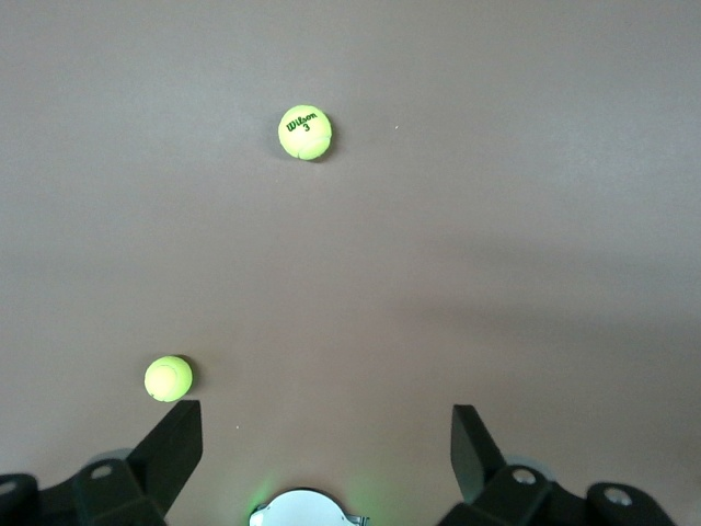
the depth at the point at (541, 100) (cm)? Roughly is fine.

57

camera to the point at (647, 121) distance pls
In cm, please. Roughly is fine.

57

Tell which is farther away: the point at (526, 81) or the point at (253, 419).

point at (253, 419)

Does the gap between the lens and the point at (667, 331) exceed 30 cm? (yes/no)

yes

